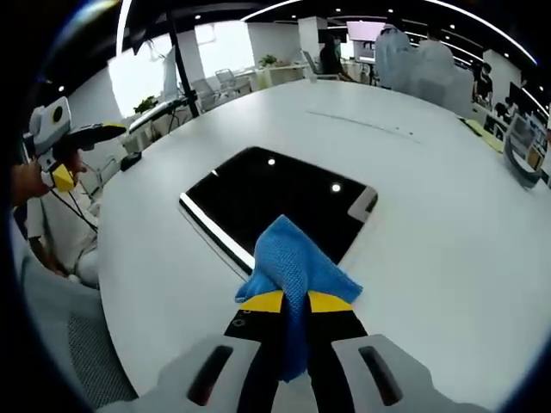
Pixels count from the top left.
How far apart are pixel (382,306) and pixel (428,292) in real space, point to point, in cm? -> 5.0
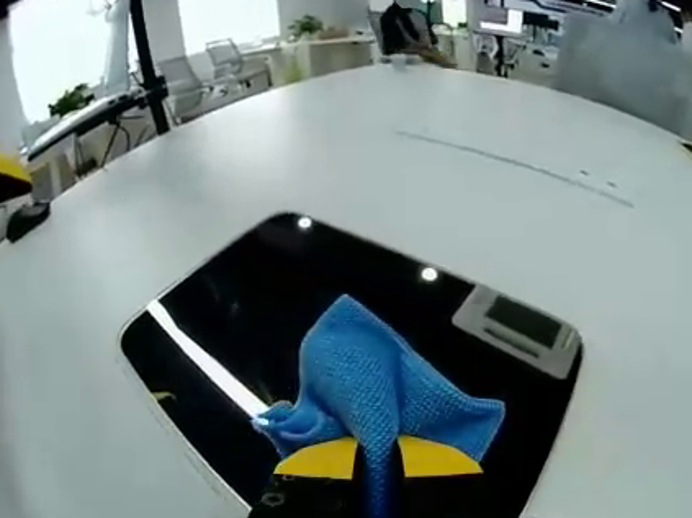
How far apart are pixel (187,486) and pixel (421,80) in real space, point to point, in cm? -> 81.5
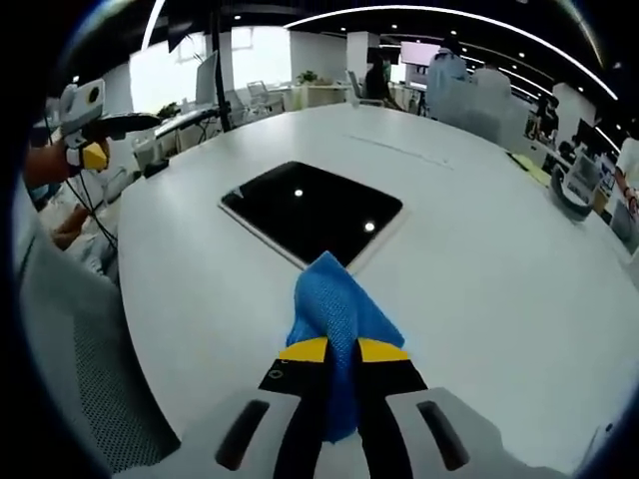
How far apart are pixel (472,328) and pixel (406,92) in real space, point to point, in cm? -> 551.7
